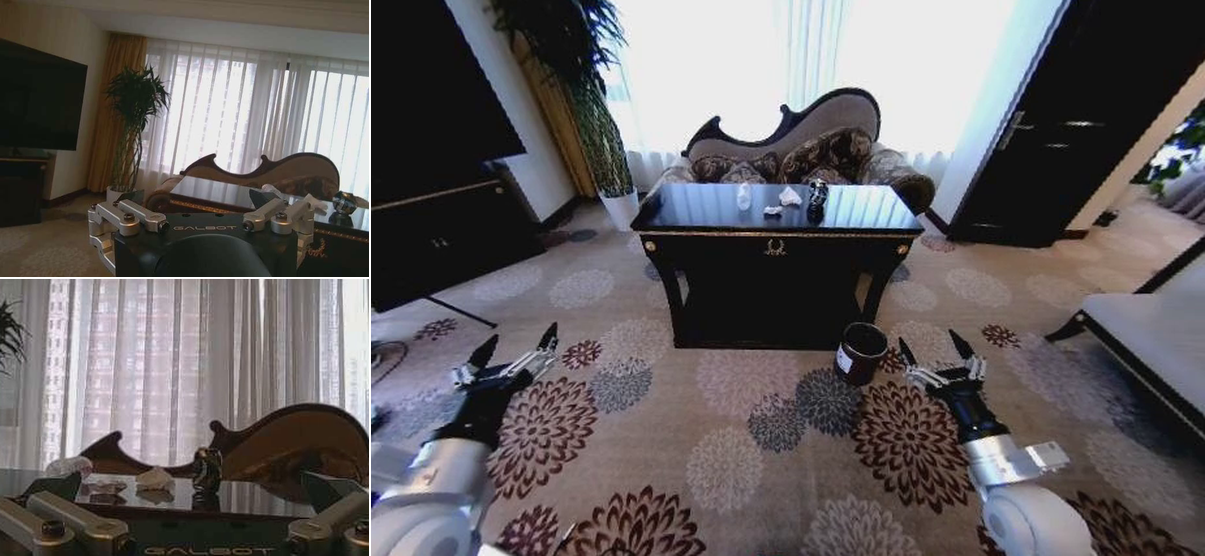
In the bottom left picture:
How long would a straight line from the point at (62, 291) to the point at (27, 431) be?
(1) 0.41m (2) 1.04m (3) 0.65m
(2)

Find the distance between the point at (63, 394) and the camera.
(1) 4.96m (2) 3.27m (3) 2.16m
(2)

In this photo, does the point at (300, 395) lie less than 2m from the point the shot was taken from?
(1) No (2) Yes
(1)

What is the Euclidean distance between the point at (307, 297) and the point at (63, 394)?
(1) 4.01m (2) 2.69m (3) 1.80m (4) 5.98m
(3)

Could you work out the distance between the point at (294, 386) and the point at (175, 353)?
(1) 1.63m (2) 0.82m
(2)

the depth at the point at (294, 386)?
(1) 5.57m (2) 3.11m
(2)

